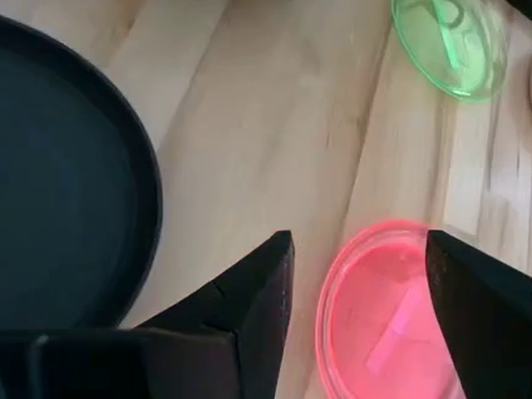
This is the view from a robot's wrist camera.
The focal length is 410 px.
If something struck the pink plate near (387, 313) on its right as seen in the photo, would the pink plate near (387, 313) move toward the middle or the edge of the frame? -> the middle
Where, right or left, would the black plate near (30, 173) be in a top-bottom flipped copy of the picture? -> left
